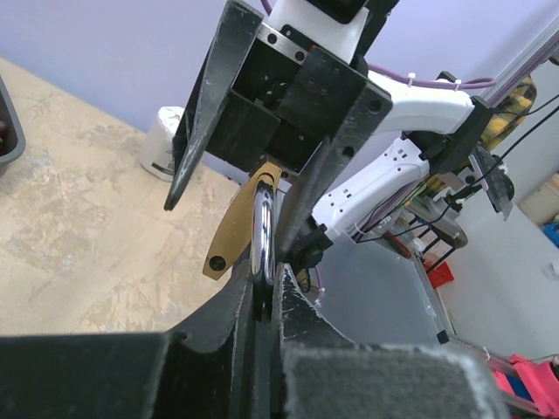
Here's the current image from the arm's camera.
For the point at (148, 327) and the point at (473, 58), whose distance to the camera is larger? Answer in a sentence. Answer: I'd go with the point at (473, 58).
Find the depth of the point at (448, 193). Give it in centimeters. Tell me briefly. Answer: Looks like 147.4 cm.
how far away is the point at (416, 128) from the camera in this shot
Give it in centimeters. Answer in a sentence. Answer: It's about 43.0 cm away.
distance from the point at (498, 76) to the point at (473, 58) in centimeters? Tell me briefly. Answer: About 6.6 cm.
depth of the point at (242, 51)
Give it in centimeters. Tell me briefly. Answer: About 19.3 cm from the camera.
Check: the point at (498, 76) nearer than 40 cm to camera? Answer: no
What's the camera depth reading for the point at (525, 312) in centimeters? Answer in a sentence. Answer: I'd say 217.0 cm.
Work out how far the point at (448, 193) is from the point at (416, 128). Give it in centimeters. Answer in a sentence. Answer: My estimate is 117.8 cm.
